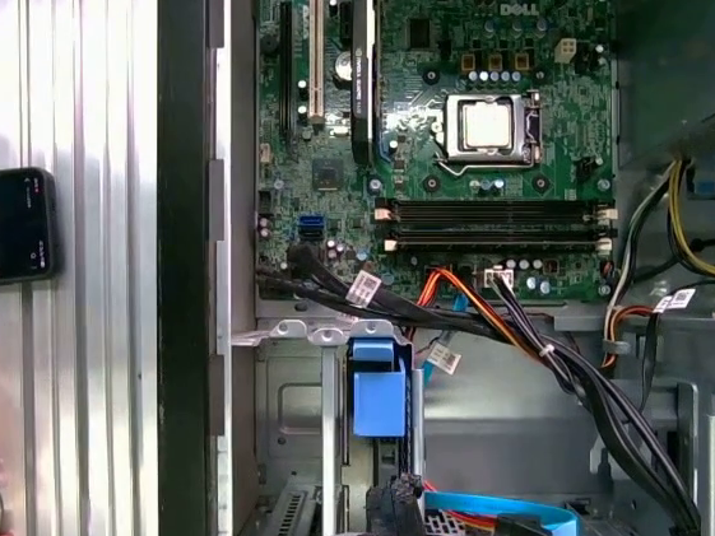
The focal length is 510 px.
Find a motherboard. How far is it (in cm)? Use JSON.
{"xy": [435, 133], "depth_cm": 34.3}
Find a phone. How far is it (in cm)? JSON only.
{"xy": [1, 209], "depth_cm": 35.2}
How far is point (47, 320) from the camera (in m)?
0.364
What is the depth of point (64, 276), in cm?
36.4
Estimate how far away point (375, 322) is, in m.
0.207
